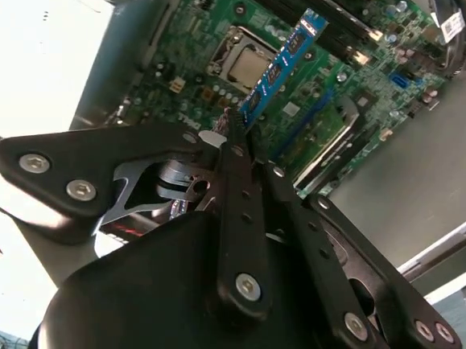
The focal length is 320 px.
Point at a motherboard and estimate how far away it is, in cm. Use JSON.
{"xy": [367, 75], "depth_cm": 29.8}
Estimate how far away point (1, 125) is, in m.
0.199
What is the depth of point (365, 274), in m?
0.099
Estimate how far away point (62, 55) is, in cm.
17.3
